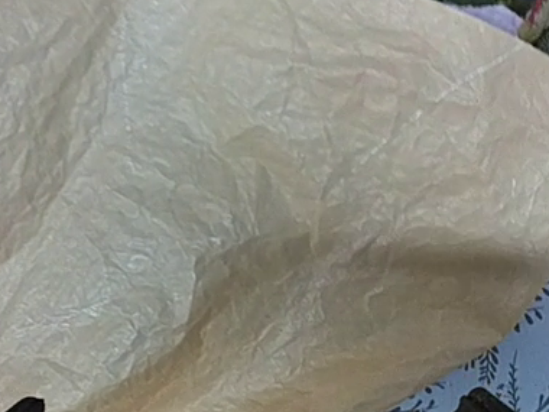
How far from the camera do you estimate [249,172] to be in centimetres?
17.3

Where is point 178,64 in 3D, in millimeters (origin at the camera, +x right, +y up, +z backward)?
(-34, 51, -169)

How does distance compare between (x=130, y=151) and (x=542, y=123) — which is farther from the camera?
(x=130, y=151)

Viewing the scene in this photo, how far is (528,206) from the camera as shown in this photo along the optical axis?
14.4 cm

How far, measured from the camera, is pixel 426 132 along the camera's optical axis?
5.89 inches

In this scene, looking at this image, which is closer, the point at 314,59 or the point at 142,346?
the point at 314,59

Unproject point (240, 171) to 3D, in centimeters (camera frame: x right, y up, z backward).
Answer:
(-1.2, 1.2, -17.3)

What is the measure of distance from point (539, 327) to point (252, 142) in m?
0.137

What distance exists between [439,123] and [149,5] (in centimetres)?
11.0

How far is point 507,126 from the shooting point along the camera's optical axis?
0.140 m

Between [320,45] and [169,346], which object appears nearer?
[320,45]

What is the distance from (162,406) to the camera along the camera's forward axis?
0.190m

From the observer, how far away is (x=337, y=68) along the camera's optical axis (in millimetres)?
154

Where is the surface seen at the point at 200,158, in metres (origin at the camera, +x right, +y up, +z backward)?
(-0.027, 0.017, -0.175)

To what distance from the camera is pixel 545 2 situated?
0.513 ft

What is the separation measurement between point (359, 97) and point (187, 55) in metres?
0.063

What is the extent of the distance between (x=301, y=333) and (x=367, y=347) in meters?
0.025

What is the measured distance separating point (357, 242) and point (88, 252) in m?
0.102

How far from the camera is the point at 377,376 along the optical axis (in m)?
0.165

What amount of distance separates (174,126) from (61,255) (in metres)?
0.070

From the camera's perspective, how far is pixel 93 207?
0.596ft
